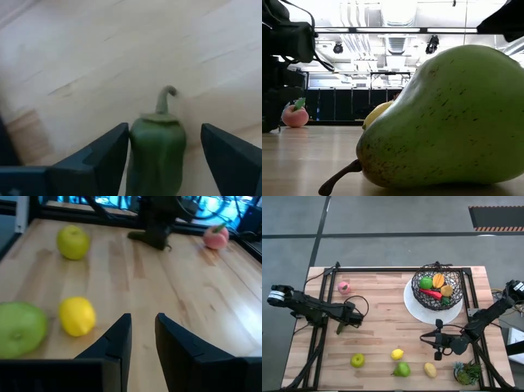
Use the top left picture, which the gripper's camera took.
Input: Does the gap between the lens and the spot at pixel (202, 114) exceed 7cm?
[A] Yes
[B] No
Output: A
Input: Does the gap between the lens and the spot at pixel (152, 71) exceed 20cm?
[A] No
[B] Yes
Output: A
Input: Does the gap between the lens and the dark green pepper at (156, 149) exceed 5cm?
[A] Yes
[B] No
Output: A
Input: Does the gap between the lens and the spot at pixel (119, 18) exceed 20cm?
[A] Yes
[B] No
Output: B
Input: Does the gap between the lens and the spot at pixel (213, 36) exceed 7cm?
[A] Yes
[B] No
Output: A
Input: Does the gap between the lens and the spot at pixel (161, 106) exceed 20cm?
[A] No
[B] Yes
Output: A
